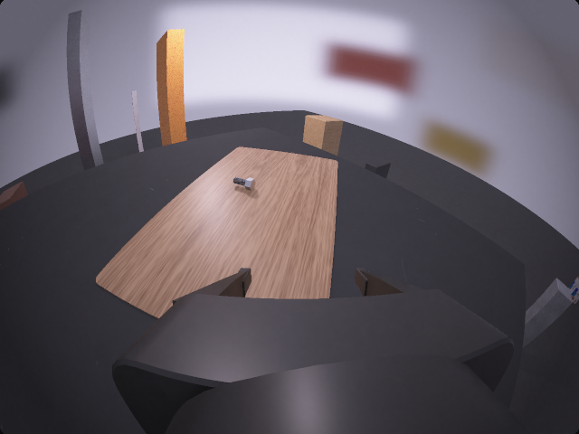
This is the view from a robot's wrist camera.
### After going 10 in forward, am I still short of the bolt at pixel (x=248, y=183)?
Nope.

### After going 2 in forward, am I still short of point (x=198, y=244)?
Yep.

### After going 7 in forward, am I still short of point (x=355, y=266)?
Nope.

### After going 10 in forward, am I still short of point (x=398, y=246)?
Nope.

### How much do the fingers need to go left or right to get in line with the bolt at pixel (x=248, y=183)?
Left by 8.1 cm.

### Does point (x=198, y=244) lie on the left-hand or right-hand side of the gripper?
Left.

